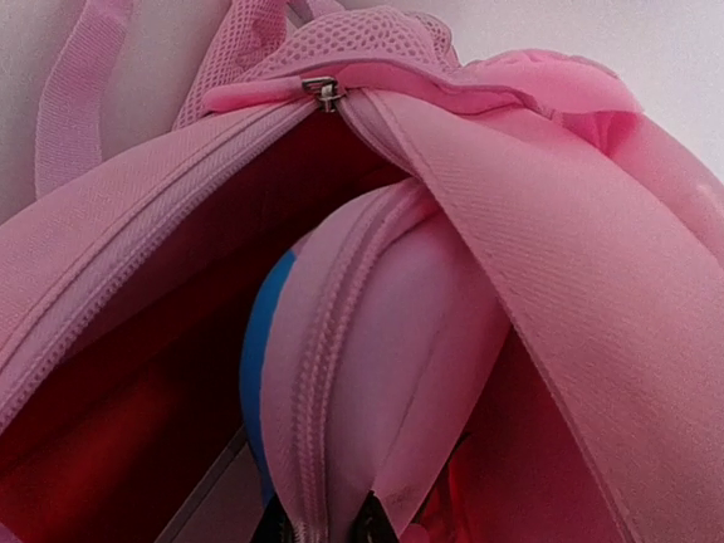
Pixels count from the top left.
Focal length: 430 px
Q1. left/right + up/down from the gripper's centerline to the pink webbing strap at pixel (x=67, y=137)
Measure in cm.
A1. 9.2 cm left, 8.3 cm up

Q2. How far ahead of the fingertips, along the approach axis, is the pink webbing strap at pixel (x=67, y=137), in cm?
A2. approximately 7.3 cm

